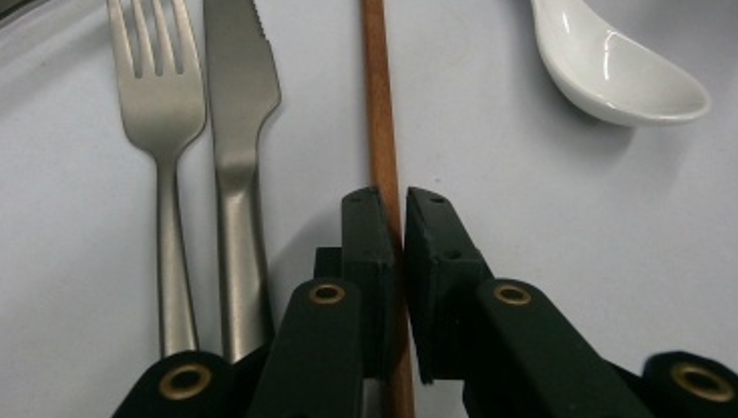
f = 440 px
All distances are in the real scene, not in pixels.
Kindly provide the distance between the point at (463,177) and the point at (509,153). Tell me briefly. Just about 1.9 cm.
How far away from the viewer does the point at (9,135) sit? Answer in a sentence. The depth is 11.6 cm.
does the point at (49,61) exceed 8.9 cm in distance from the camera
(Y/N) Y
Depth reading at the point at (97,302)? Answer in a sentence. The camera is 10.2 cm from the point at (97,302).
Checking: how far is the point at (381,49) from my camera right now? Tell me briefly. Estimated at 14.4 cm.
